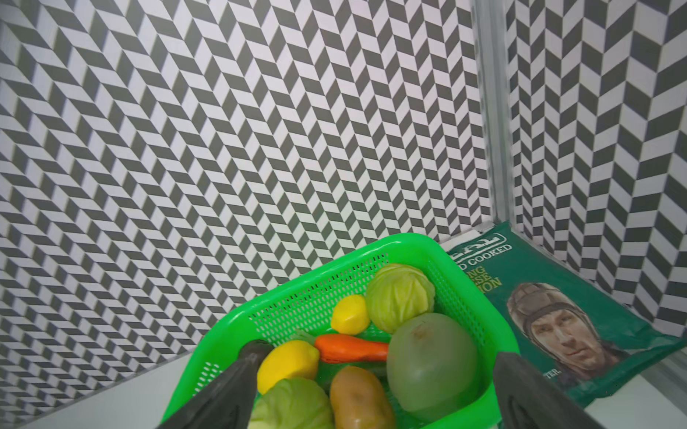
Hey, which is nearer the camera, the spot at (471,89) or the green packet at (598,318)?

The green packet at (598,318), by the look of it.

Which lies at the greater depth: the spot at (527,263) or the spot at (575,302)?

The spot at (527,263), by depth.

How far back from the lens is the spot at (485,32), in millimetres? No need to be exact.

Depth: 365 millimeters.

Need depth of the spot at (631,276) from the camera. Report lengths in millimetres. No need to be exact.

290 millimeters from the camera.

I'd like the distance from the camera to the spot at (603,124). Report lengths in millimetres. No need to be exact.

266 millimeters.

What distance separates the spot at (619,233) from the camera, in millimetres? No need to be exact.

It's about 289 millimeters away.

